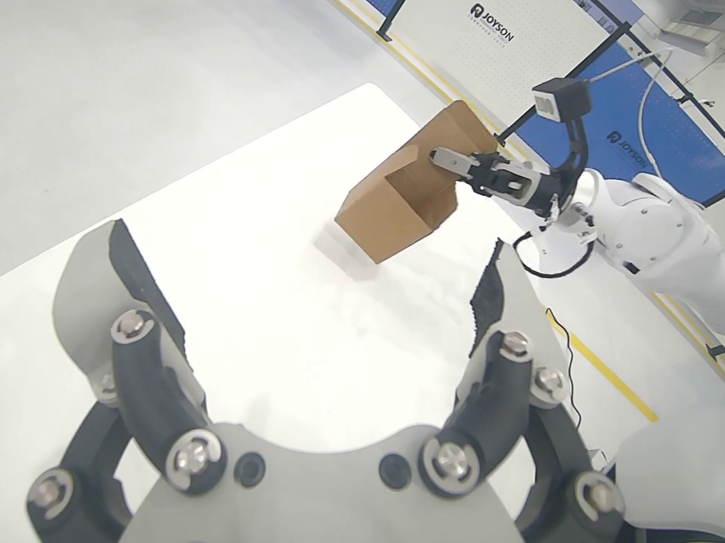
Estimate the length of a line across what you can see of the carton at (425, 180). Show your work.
Real size ~ 20.6 cm
Edge pixels: (355, 242), (486, 128)
Size in pixels = sqrt((486 - 355)**2 + (242 - 128)**2) = 174 px
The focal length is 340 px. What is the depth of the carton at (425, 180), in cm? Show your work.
Depth = focal length * real size / size in pixels = 340 * 20.6 / 174 = 40.3 cm
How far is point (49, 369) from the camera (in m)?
0.24
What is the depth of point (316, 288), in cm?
41.2
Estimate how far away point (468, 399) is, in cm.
7.3
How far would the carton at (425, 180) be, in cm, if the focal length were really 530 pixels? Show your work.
Depth = focal length * real size / size in pixels = 530 * 20.6 / 174 = 62.7 cm
